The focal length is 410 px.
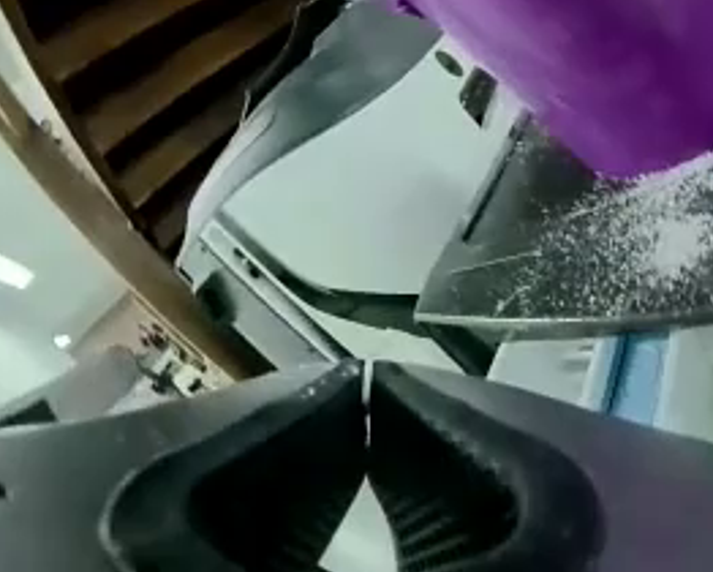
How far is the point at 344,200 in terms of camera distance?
477 millimetres

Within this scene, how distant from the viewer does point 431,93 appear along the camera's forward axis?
1.554ft

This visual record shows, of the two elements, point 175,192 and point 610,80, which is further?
point 175,192

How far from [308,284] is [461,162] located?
26.9 centimetres

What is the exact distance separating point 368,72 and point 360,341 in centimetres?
37.6

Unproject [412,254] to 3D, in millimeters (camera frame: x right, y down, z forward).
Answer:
(67, -36, 493)

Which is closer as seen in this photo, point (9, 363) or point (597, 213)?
point (597, 213)

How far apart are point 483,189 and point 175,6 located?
121.8cm

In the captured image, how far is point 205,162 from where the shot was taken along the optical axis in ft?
5.296

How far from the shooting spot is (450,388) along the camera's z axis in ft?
0.329

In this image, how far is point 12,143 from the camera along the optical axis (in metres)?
1.172

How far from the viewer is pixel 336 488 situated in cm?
11.5

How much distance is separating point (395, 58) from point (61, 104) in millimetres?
969

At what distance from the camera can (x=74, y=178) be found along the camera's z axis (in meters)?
1.266

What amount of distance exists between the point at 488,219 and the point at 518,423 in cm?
20.1

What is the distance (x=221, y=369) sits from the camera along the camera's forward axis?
146.8 centimetres

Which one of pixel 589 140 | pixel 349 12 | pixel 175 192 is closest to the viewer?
pixel 589 140

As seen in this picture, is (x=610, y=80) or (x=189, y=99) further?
(x=189, y=99)

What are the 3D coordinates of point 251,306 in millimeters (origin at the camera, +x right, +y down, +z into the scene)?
(-179, 38, 710)

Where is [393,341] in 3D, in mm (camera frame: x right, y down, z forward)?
(50, 78, 580)

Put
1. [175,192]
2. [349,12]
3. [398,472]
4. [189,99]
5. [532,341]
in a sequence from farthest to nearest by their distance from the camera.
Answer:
1. [175,192]
2. [189,99]
3. [349,12]
4. [532,341]
5. [398,472]

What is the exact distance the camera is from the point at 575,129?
0.165 m

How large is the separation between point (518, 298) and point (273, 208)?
39.2 cm
